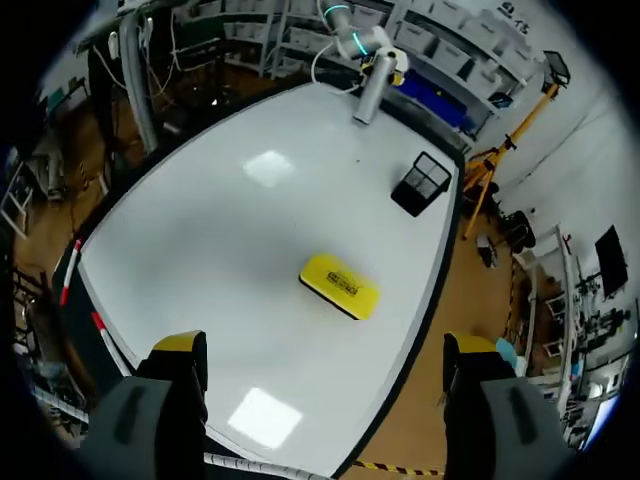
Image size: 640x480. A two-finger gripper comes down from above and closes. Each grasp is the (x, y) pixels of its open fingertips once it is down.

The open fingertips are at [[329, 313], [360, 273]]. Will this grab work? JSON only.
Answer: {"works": true}

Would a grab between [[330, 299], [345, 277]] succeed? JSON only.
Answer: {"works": false, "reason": "too_narrow"}

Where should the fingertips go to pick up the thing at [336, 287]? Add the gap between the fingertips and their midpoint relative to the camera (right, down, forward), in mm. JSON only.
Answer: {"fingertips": [[326, 314], [360, 271]], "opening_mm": 84, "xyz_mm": [28, 68, 297]}

